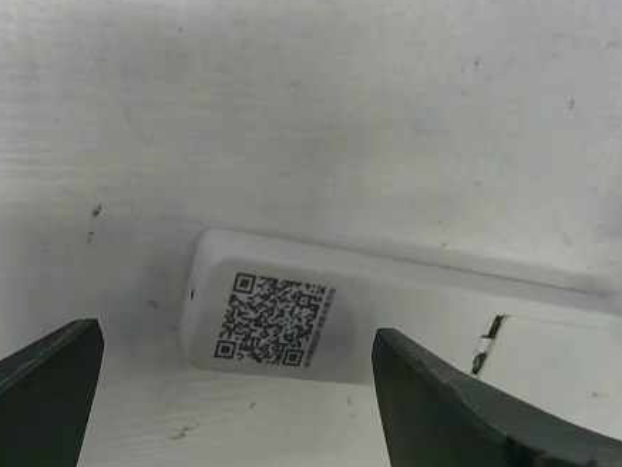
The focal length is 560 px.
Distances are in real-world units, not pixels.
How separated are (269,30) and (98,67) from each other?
1.70 inches

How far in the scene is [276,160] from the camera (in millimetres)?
155

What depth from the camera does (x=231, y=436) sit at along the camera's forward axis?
182 mm

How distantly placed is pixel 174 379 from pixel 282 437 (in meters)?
0.047

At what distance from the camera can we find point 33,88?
0.422ft

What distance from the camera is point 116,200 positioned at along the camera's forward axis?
0.144m

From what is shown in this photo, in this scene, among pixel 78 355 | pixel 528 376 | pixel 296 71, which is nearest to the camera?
pixel 78 355

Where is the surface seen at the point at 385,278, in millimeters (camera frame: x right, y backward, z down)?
(20, -156, 12)

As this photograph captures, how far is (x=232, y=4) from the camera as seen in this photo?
0.138 m

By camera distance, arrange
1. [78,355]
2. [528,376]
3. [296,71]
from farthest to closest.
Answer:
[528,376], [296,71], [78,355]

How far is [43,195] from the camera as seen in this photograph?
0.449 feet

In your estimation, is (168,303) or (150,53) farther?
(168,303)

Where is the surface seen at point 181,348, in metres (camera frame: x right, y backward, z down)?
(-0.039, -0.165, 0.035)

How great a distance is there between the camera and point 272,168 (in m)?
0.155

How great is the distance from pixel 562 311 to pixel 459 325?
0.037 metres

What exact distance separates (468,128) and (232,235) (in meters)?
0.077

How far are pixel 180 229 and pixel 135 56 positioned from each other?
0.046 m

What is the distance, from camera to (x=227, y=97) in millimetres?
145

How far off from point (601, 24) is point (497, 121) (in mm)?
40

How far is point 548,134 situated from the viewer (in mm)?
182

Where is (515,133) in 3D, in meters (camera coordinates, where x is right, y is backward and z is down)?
(0.061, -0.178, -0.030)

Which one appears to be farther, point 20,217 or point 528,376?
point 528,376

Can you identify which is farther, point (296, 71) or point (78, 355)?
point (296, 71)
